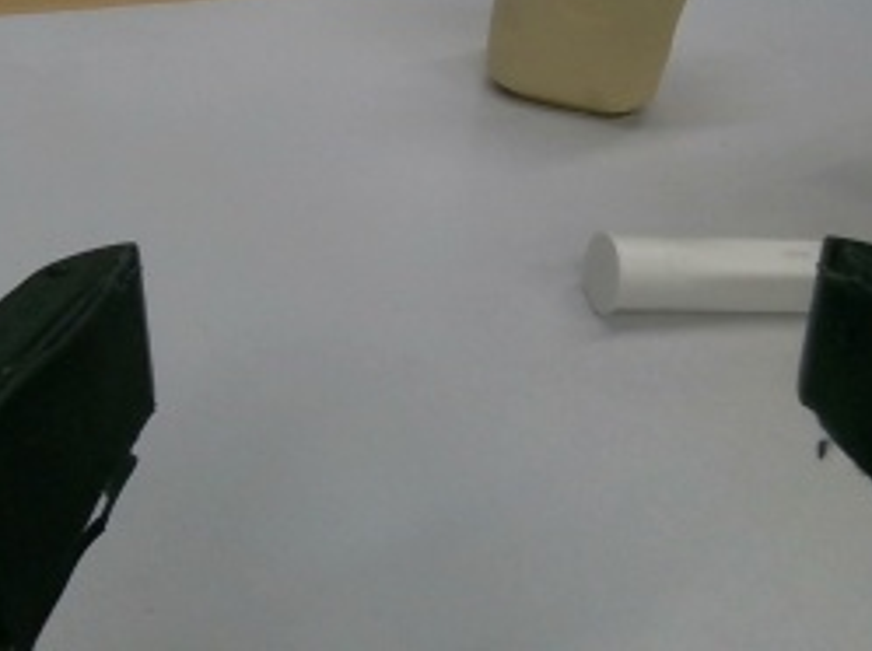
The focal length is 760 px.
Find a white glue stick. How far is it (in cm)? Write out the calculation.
Pixel: (646, 274)
Endpoints: (700, 239), (700, 309)
Size in pixels = 309 − 239 = 70 px
True size ≈ 2.3 cm
Depth = focal length × true size ÷ size in pixels = 760 × 2.3 ÷ 70 = 25.0 cm
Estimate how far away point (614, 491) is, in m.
0.198
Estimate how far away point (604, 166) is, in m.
0.327
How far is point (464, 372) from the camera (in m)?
0.227
